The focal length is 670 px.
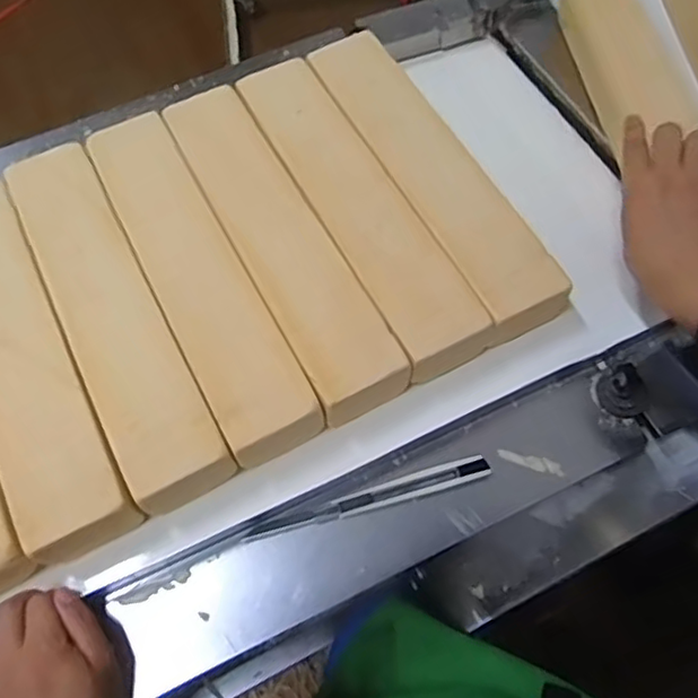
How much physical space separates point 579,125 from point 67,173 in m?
0.532

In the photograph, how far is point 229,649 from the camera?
0.478m

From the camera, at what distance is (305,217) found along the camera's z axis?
23.37 inches

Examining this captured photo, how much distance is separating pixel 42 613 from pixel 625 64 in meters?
0.708

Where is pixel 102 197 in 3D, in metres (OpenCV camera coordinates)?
(-0.225, -0.138, 0.606)

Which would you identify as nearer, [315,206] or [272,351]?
[272,351]

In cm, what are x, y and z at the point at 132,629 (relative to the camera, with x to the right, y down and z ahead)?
(-15.9, 20.7, 49.0)

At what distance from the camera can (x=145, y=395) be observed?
51.8cm

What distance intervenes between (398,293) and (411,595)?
1.086 ft

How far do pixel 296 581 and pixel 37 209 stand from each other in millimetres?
396

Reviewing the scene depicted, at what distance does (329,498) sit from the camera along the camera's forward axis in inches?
20.73

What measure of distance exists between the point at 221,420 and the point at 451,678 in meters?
0.351

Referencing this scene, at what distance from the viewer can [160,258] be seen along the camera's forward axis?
577 millimetres

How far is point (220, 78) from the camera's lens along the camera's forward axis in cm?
74.9

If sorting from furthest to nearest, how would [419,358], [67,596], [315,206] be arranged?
[315,206]
[419,358]
[67,596]

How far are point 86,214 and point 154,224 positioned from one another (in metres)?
0.062

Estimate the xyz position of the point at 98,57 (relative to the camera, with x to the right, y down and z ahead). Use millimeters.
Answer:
(-810, -945, 2155)

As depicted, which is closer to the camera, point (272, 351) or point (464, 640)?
point (272, 351)

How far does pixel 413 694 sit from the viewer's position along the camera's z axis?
2.110ft

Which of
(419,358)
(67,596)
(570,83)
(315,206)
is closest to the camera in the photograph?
(67,596)

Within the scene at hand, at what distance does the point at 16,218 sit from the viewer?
59.3 cm

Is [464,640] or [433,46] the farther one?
[433,46]

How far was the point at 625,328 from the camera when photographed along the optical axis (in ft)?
1.968
